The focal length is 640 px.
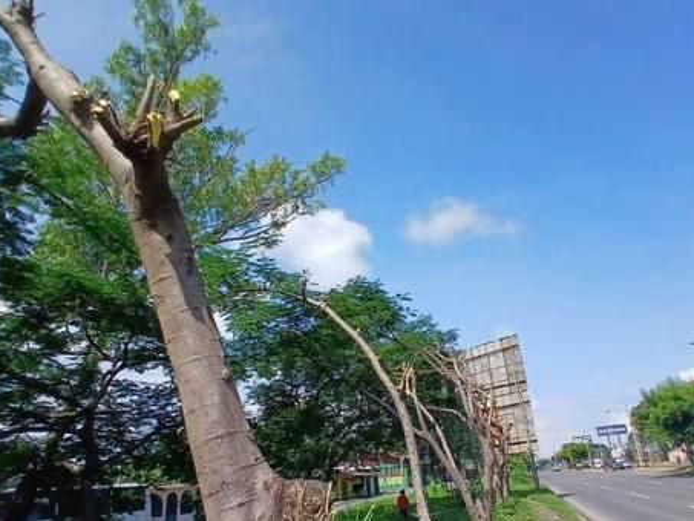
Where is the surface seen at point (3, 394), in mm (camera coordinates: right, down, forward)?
(-5048, 1972, 9532)

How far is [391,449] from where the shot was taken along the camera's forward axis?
56.5ft

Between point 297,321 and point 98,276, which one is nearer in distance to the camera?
point 98,276

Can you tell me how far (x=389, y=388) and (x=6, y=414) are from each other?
7.94 metres

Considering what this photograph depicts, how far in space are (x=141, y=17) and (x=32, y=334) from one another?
26.5 feet

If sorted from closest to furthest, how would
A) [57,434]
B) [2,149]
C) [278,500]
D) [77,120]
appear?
1. [278,500]
2. [77,120]
3. [2,149]
4. [57,434]

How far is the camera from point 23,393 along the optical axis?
973cm

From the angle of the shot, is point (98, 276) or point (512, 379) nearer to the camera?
point (98, 276)

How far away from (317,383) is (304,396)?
25.0 inches

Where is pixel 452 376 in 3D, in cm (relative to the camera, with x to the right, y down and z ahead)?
(94, 103, 572)

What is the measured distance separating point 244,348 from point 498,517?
620cm

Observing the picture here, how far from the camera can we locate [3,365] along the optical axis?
8912 millimetres

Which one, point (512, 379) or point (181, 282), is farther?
point (512, 379)

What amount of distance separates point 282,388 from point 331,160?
546cm

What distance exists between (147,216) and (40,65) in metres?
0.93

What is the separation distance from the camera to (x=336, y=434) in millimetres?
15417

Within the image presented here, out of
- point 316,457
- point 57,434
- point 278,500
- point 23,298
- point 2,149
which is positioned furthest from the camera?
point 316,457

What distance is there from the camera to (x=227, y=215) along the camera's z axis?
14894mm

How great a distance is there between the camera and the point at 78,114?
2.27 metres

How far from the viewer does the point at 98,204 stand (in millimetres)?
8155

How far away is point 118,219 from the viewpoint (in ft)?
26.7

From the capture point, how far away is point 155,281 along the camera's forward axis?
202 cm

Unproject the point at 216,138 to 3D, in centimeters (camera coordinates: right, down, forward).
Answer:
(-311, -291, 1543)
